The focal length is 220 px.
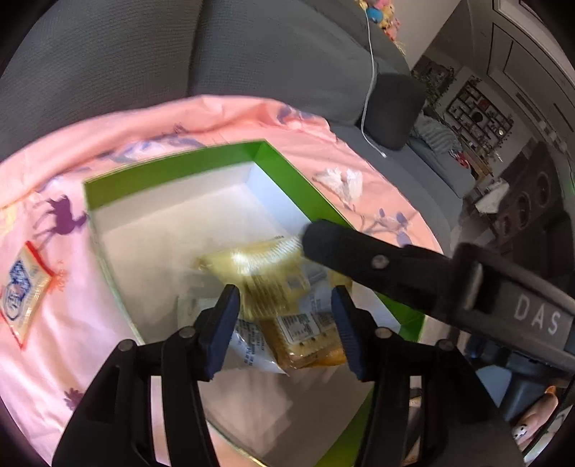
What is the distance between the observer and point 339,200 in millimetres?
353

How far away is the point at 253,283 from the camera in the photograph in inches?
5.41

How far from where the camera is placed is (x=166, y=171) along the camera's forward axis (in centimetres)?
16.9

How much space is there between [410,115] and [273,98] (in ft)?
2.276

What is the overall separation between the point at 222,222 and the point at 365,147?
576mm

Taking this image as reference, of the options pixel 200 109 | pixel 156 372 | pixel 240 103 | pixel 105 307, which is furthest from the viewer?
pixel 240 103

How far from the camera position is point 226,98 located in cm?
30.9

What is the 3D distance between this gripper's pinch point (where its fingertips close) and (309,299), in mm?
20

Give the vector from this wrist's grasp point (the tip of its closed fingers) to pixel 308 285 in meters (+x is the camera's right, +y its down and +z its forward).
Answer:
(0.014, -0.001, 0.013)

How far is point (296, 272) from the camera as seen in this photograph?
0.146 metres

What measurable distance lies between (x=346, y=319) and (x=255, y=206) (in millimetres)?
207

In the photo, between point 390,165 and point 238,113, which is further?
point 390,165

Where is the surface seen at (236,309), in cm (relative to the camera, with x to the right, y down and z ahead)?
(-2.6, 3.7, 10.4)

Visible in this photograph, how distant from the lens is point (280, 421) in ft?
0.443

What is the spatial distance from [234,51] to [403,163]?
0.726m

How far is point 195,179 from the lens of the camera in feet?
0.680

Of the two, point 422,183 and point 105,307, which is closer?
point 105,307

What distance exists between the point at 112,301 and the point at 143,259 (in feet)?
0.165

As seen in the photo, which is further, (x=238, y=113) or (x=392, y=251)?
(x=238, y=113)

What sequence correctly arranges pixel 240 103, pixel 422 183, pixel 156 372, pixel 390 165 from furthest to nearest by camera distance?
pixel 422 183 → pixel 390 165 → pixel 240 103 → pixel 156 372

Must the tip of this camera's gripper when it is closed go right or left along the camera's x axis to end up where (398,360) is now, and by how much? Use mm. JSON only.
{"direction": "right", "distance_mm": 37}

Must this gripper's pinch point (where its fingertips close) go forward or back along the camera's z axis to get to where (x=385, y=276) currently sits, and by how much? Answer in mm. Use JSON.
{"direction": "back", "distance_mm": 61}

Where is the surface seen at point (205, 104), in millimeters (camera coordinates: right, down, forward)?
(-131, -208, 290)

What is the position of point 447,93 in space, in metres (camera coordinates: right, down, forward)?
(3.080, -2.742, 2.744)

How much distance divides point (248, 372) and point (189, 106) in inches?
13.85

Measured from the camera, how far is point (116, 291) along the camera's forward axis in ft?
0.459

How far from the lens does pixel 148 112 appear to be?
234 mm
